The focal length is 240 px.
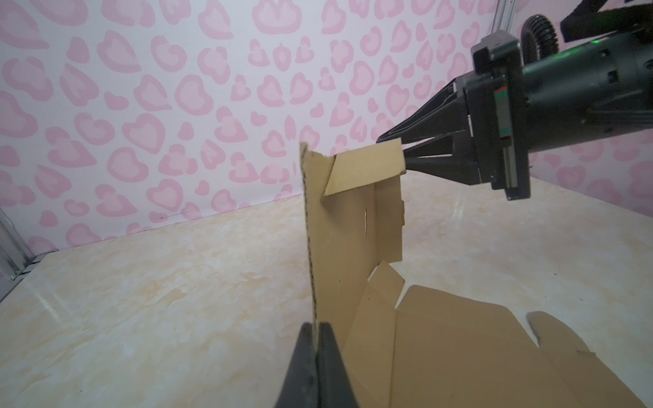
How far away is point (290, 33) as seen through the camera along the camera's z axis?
49.6cm

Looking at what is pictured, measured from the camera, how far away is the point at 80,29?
37.5 centimetres

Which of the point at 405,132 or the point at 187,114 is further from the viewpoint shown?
the point at 187,114

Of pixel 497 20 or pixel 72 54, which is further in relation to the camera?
pixel 497 20

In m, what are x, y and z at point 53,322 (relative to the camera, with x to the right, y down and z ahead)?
(-0.389, 0.159, 0.319)

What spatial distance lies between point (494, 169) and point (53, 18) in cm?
64.7

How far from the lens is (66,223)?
471mm

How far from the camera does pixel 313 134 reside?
60.2cm

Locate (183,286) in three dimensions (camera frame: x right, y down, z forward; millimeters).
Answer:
(-229, 122, 369)

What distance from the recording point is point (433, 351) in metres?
0.272

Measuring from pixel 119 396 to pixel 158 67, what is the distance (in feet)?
1.598

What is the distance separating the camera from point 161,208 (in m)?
0.532

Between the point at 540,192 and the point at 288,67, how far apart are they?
0.636 meters

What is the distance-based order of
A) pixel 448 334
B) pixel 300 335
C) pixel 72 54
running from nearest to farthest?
1. pixel 300 335
2. pixel 448 334
3. pixel 72 54

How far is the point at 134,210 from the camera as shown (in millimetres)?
512

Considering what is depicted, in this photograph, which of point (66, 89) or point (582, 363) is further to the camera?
point (66, 89)

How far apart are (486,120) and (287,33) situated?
1.581ft

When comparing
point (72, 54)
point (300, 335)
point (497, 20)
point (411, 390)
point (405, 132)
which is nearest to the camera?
point (300, 335)

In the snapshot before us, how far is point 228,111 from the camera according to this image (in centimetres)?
50.8

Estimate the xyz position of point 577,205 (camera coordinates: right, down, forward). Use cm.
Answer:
(52.2, 0.2, 51.6)

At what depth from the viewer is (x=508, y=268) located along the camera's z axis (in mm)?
376

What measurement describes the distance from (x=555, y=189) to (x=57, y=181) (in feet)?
3.506

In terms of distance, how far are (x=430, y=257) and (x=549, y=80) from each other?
11.83 inches
